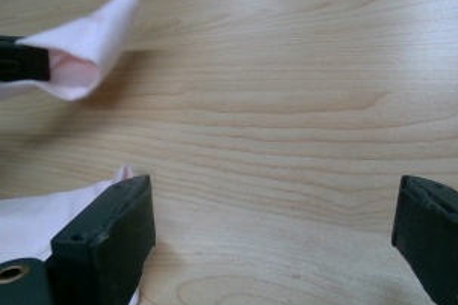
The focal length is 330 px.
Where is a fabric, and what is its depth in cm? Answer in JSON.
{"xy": [83, 44], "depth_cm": 21.3}
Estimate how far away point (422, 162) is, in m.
0.15
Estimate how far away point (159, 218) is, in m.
0.18
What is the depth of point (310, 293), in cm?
13.4
